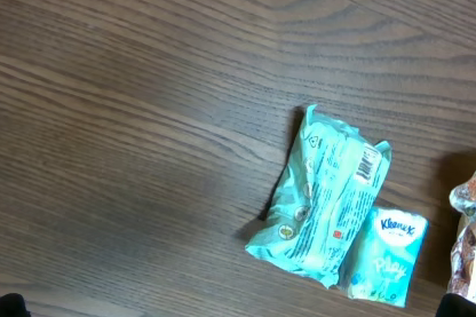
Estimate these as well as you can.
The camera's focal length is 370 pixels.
Operator: check: width of the teal packet near (332, 177) < 10 centimeters?
Robot: yep
Operator: What is the distance between the camera and the teal packet near (332, 177) in centimetres? Digits only.
Robot: 27.4
Operator: longest dimension the teal packet near (332, 177)
(in centimetres) Digits only.
Robot: 12.0
